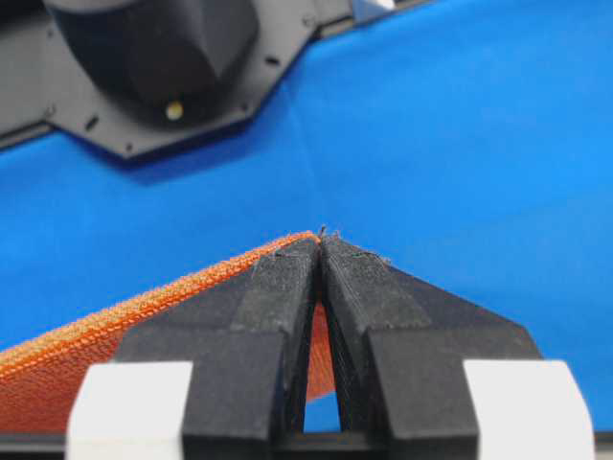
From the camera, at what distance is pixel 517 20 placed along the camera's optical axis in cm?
37.6

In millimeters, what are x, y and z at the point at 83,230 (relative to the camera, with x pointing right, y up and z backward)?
(-131, -4, -380)

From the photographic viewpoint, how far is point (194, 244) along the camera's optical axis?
360 mm

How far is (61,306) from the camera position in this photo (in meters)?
0.360

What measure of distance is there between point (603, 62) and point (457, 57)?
0.084 m

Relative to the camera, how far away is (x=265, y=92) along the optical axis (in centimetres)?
37.0

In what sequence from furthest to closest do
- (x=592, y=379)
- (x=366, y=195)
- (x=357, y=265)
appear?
1. (x=366, y=195)
2. (x=592, y=379)
3. (x=357, y=265)

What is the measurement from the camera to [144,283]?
1.168ft

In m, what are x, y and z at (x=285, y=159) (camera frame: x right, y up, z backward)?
(-0.005, 0.039, -0.369)

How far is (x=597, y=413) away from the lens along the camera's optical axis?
0.275 m

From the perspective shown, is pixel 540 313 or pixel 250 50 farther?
pixel 250 50

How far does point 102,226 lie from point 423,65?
22.2 cm

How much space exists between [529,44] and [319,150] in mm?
143

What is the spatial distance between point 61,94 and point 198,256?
0.151 meters

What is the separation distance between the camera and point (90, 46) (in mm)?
343

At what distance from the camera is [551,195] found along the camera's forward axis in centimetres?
32.8

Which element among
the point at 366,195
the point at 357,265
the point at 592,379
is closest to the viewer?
the point at 357,265

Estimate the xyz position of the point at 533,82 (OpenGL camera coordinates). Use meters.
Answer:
(0.141, 0.083, -0.357)

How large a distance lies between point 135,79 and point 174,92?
26 mm

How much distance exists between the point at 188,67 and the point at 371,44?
119mm

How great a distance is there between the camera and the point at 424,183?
0.345 m

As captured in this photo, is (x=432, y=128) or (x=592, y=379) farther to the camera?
(x=432, y=128)
